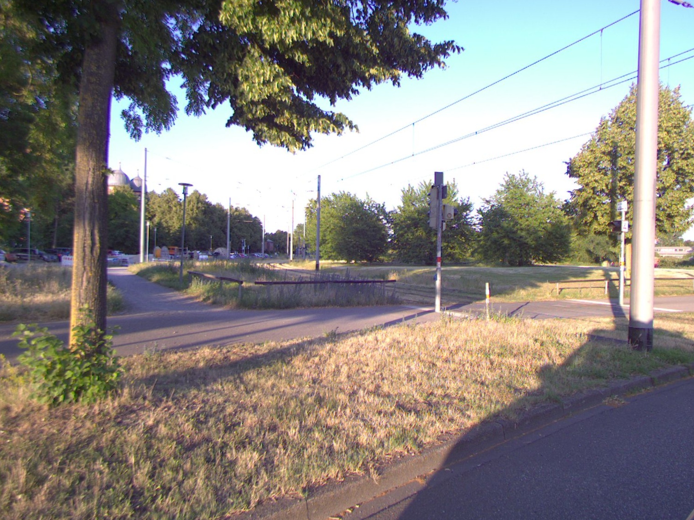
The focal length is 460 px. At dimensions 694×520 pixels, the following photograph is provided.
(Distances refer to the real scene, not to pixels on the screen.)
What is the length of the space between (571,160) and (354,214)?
103ft

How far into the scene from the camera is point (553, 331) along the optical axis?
8.65m

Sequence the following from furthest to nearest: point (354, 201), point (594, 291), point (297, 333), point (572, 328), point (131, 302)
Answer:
point (354, 201), point (594, 291), point (131, 302), point (572, 328), point (297, 333)

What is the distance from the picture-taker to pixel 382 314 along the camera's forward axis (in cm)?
1164

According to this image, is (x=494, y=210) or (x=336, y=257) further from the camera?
(x=336, y=257)

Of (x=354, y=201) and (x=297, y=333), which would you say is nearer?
(x=297, y=333)

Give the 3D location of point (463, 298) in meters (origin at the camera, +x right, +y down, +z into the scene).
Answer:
(4.54, 1.43, 17.75)

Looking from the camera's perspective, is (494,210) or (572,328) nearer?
(572,328)

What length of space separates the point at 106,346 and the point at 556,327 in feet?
27.9

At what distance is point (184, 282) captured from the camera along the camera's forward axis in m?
19.2

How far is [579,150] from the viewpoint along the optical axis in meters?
22.9

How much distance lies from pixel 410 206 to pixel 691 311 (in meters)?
37.1

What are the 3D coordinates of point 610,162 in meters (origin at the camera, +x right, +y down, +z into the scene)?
(12.07, -4.27, 20.61)

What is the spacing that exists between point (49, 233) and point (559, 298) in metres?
85.1

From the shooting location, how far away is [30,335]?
3.99 meters

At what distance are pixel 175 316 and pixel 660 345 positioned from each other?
9.22 m

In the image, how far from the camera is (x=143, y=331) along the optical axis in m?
8.32

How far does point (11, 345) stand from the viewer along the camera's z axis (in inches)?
268

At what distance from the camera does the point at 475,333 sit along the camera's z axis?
8.06 m

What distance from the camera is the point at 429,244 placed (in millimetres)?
48530

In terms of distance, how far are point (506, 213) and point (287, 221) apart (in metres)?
30.5

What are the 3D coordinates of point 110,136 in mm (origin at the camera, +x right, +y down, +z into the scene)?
(-2227, -1121, 4390)

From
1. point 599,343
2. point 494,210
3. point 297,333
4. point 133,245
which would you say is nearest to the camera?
point 599,343
